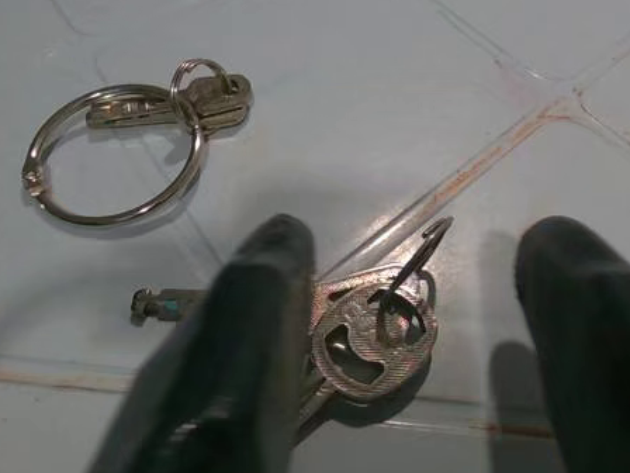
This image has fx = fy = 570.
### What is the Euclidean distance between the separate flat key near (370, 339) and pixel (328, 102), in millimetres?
74 mm

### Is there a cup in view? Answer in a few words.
No, there isn't.

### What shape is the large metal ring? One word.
Round

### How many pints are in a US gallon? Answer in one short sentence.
There are 8 pints in a US gallon.

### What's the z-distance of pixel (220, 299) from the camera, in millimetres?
81 mm

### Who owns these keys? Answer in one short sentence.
I can't tell from the photo who owns them.

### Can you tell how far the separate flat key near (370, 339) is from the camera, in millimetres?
105 mm

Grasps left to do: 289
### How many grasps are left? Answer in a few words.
289 grasps

